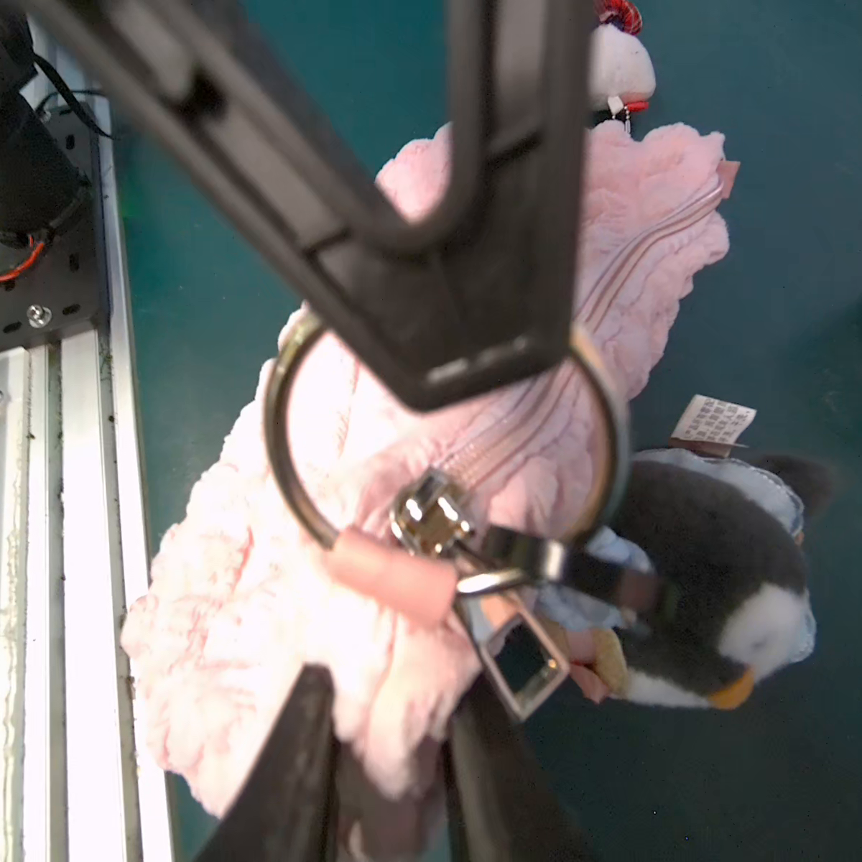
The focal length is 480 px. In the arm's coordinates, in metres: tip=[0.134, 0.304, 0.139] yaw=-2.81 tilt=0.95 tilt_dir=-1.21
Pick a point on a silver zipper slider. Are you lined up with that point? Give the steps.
Silver zipper slider: at (431, 514)
Where the gripper would land if lowered straight down: (399, 691)
Error right in the image ≈ 0.006 m
Error up in the image ≈ 0.027 m
Image right, in the arm's axes = (cos(yaw), sin(yaw)) = (cos(-2.81), sin(-2.81)) = (-0.946, -0.326)
Image up, in the arm's axes = (-sin(yaw), cos(yaw)) = (0.326, -0.946)
Move = error right × image right + error up × image up = 0.006 × (-0.946, -0.326) + 0.027 × (0.326, -0.946) = (0.003, -0.027) m
Target = tip + move = (0.134, 0.304) + (0.003, -0.027) = (0.137, 0.277) m
Length of the move = √(0.003² + (-0.027)²) = 0.027 m
Lined up (within 0.02 m)? 0.027 ≥ 0.02, so no
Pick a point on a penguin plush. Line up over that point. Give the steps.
Penguin plush: at (715, 568)
Where the gripper would land if lowered straight down: (399, 691)
Error right in the image ≈ 0.095 m
Error up in the image ≈ 0.030 m
Image right, in the arm's axes = (cos(yaw), sin(yaw)) = (cos(-2.81), sin(-2.81)) = (-0.946, -0.326)
Image up, in the arm's axes = (-sin(yaw), cos(yaw)) = (0.326, -0.946)
Move = error right × image right + error up × image up = 0.095 × (-0.946, -0.326) + 0.030 × (0.326, -0.946) = (-0.080, -0.059) m
Target = tip + move = (0.134, 0.304) + (-0.080, -0.059) = (0.054, 0.245) m
Length of the move = √((-0.080)² + (-0.059)²) = 0.099 m
Lined up before moving (within 0.02 m)? 0.099 ≥ 0.02, so no
